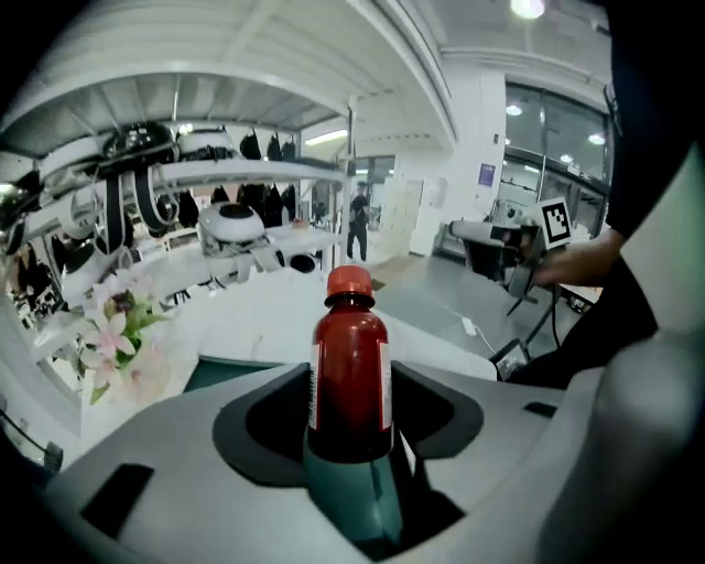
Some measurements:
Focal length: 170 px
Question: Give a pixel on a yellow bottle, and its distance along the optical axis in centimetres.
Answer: No yellow bottle visible

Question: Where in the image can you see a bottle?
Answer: (x=349, y=373)

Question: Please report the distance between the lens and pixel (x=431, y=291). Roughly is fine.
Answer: 208cm

